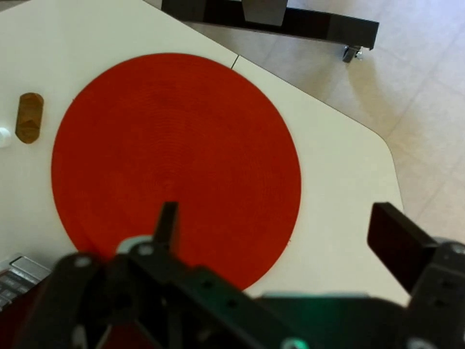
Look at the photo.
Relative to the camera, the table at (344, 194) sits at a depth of 51 centimetres.
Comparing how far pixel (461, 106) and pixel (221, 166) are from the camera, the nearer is pixel (221, 166).
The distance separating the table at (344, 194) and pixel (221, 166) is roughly 18 centimetres.
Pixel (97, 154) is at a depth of 52 centimetres.
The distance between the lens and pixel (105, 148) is 51 centimetres.
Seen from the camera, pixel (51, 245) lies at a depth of 55 centimetres.
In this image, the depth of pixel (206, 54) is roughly 50 centimetres.
